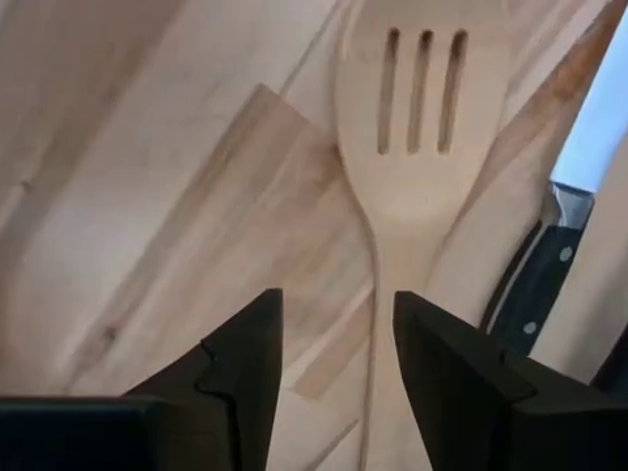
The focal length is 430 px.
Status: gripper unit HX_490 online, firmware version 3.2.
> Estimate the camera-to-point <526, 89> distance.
Roughly 6.6 inches.
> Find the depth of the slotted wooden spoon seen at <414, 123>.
Roughly 6.3 inches.
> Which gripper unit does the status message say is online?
The gripper unit that is online is HX_490.
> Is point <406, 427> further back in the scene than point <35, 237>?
Yes.
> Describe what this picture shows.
A black two-fingered gripper is above a wooden surface where a pale utensil with three slots lies beside a blade with a dark handle.
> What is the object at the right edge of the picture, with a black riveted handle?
A knife
